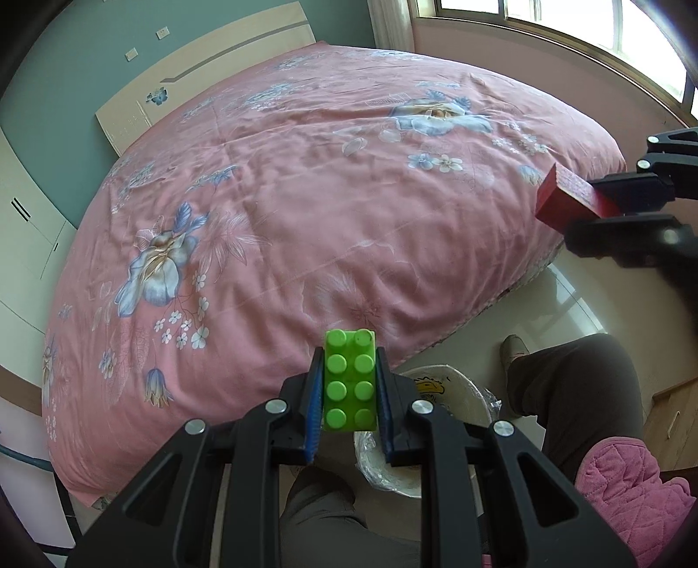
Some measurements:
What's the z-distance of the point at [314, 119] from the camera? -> 53.6 cm
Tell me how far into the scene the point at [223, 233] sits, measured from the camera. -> 36.4 cm
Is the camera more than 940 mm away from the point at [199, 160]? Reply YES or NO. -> NO
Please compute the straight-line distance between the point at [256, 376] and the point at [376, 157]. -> 34.9 cm
